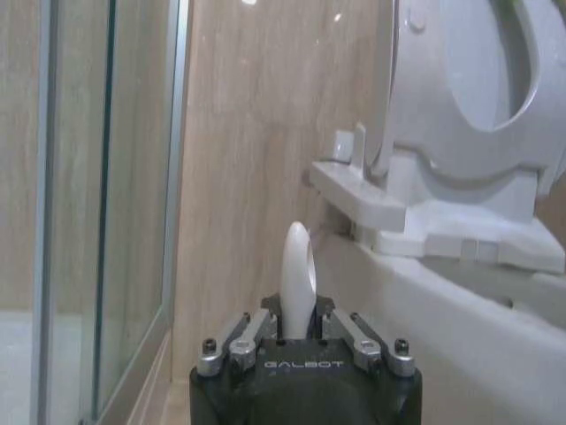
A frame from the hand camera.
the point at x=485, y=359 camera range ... 28.5 centimeters
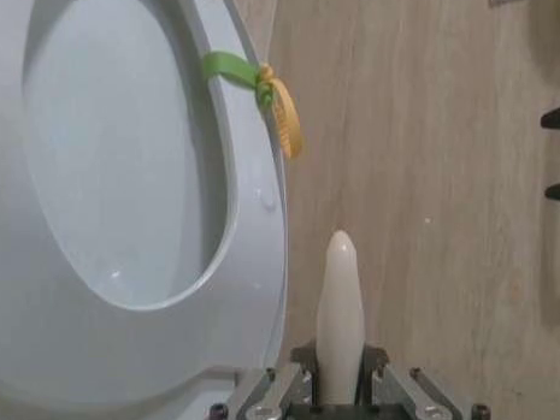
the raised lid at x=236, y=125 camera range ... 47.6 centimeters
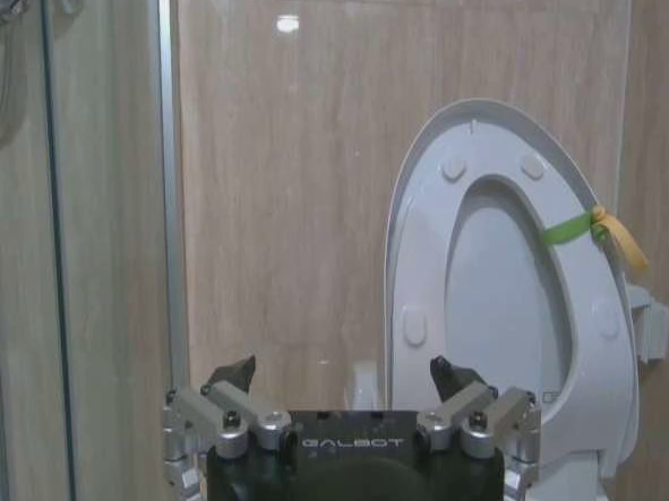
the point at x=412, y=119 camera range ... 89.9 centimeters
